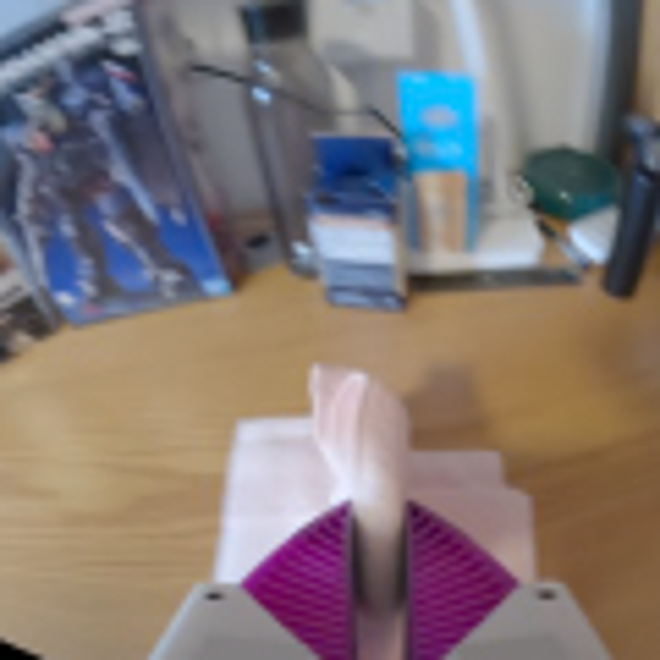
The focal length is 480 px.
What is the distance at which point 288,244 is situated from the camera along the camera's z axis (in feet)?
1.44

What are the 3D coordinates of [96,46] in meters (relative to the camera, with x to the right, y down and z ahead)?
(-0.167, -0.193, 0.260)

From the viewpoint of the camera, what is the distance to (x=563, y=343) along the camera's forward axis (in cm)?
35.9

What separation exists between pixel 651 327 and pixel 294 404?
12.23 inches

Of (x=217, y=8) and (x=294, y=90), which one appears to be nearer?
(x=294, y=90)

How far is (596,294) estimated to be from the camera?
388 mm

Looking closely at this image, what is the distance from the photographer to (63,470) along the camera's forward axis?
0.35 metres

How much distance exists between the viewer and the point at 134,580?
282mm

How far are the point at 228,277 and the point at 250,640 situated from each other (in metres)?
0.39

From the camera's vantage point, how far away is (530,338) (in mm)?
369

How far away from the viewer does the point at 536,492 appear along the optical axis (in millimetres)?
282

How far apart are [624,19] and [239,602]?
60.3cm

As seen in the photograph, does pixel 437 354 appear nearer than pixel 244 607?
No

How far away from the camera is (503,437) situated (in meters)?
0.32

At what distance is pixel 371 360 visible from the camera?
1.257 feet

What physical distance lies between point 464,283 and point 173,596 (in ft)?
1.15

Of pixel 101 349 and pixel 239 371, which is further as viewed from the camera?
pixel 101 349

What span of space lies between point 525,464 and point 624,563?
0.10 meters

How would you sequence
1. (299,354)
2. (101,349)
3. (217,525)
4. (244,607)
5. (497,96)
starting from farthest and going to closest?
1. (497,96)
2. (101,349)
3. (299,354)
4. (217,525)
5. (244,607)

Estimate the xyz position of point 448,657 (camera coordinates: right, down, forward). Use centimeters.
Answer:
(2.2, 6.5, 7.7)

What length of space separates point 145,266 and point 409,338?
0.25 meters

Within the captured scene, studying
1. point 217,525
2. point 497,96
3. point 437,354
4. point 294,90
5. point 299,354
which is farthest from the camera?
point 497,96

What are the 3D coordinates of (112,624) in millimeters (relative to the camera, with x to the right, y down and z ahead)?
(-155, 203, 259)
